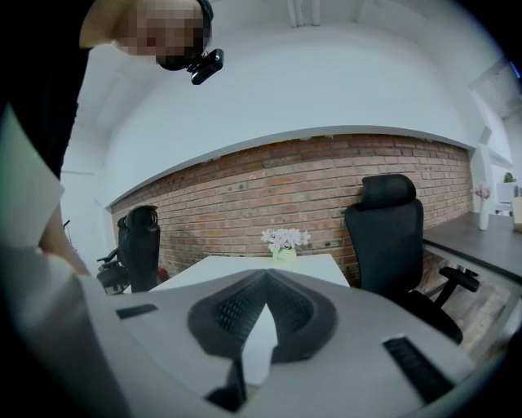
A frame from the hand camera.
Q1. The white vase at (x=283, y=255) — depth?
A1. 589 mm

